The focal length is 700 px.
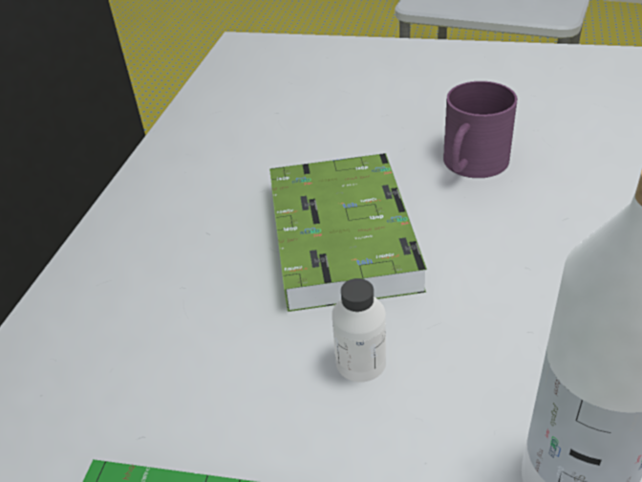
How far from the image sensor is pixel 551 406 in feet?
1.638

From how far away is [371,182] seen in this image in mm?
863

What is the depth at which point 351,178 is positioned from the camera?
0.872m

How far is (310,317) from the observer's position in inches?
29.49

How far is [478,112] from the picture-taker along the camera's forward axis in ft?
3.091

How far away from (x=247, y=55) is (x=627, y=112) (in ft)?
2.034

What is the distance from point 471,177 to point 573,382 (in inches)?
18.99

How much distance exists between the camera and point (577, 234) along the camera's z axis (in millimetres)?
817

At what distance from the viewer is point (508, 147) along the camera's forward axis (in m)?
0.900

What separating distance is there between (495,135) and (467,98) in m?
0.084

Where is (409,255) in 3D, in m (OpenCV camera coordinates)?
(0.095, 0.016, 0.759)

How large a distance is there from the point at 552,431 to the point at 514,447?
0.376 ft

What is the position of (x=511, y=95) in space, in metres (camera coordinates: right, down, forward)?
(0.241, -0.184, 0.891)

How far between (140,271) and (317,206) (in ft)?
0.727

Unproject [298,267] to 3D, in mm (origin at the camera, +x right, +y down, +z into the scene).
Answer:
(-24, 28, 757)

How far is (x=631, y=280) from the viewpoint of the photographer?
40.4 cm

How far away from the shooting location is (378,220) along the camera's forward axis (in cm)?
80.7

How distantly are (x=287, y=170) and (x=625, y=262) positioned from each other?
21.48 inches

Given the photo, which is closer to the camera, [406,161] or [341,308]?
[341,308]
